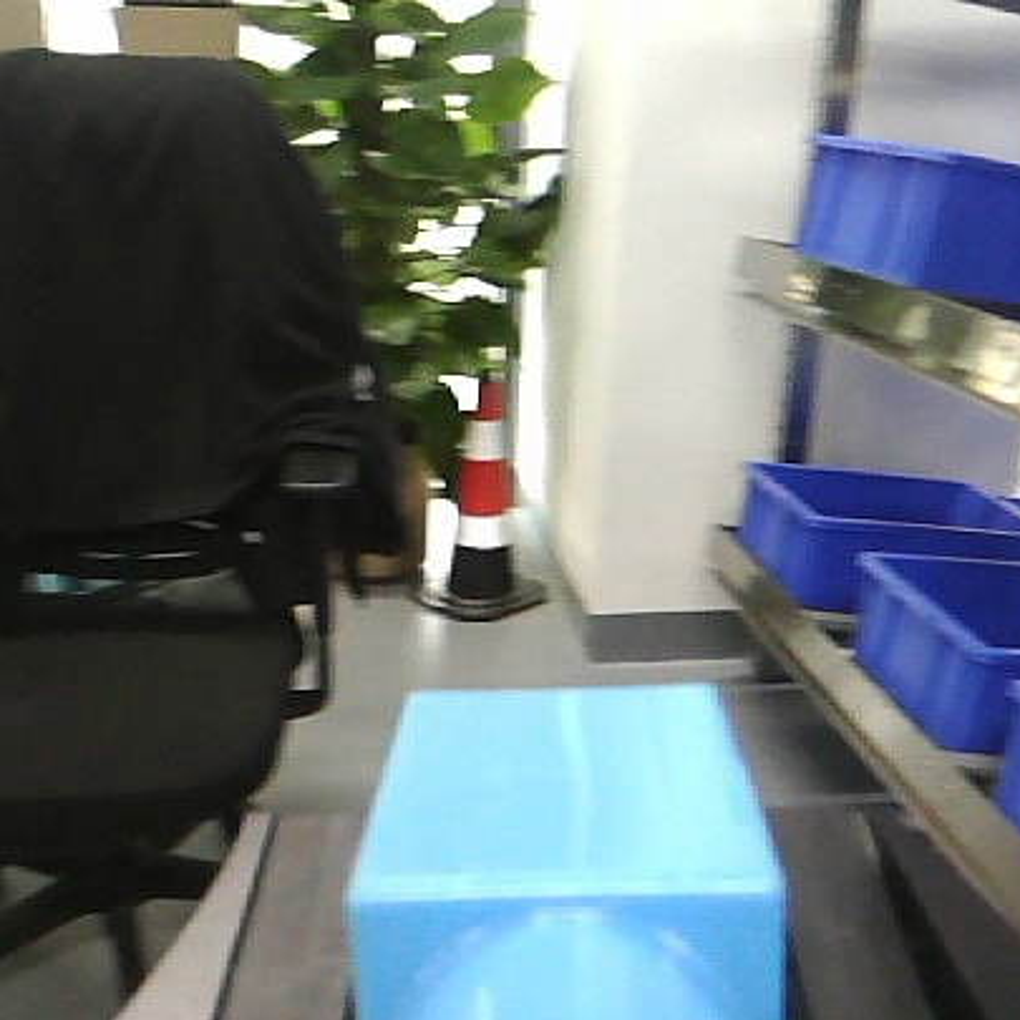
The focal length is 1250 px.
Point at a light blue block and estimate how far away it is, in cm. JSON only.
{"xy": [567, 834], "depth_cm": 9.1}
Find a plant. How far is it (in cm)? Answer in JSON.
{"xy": [414, 152], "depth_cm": 241.4}
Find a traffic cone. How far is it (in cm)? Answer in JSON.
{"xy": [482, 492], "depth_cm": 267.4}
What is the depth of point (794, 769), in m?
2.161
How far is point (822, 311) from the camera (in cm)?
186.4
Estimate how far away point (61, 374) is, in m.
1.533
